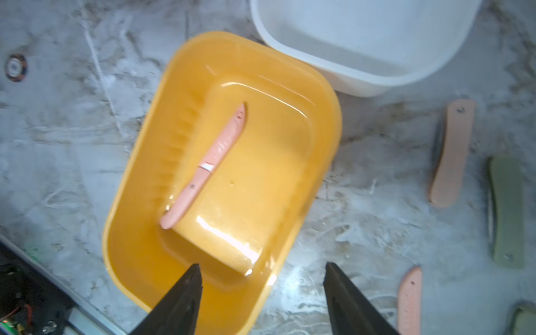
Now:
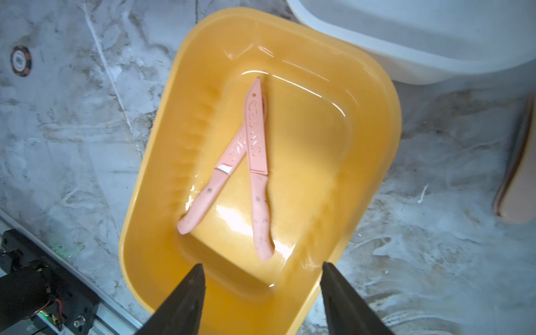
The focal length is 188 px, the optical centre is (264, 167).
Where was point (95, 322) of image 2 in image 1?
[66, 328]
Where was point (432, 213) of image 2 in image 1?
[381, 202]
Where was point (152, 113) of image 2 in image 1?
[141, 117]
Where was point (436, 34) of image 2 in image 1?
[375, 60]
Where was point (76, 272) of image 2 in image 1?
[50, 276]
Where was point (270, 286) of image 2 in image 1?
[245, 274]
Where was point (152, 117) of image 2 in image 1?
[141, 121]
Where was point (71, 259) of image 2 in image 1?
[46, 262]
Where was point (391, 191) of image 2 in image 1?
[348, 184]
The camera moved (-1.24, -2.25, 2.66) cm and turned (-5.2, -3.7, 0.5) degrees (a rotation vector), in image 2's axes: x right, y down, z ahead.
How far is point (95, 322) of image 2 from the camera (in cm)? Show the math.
Match in image 1: (66, 328)
Lens distortion: small, but non-square pixels can throw off triangulation
Estimated depth ≈ 28.5 cm
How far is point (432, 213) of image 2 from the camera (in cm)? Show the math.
Match in image 1: (381, 202)
Lens distortion: small
Without the rotation = (381, 202) rotated by (5.2, 3.7, -0.5) degrees = (397, 185)
Shift in x = 397 − 432 = -35 px
Pixels from centre = 397 − 264 = 133 px
Depth = (focal length × move right − pixels from centre × move ahead) ÷ shift = (188 × (-1.24) − 133 × 2.66) ÷ (-35) = (-233.12 − 353.78) ÷ (-35) = -586.9 ÷ (-35) = 16.8 cm
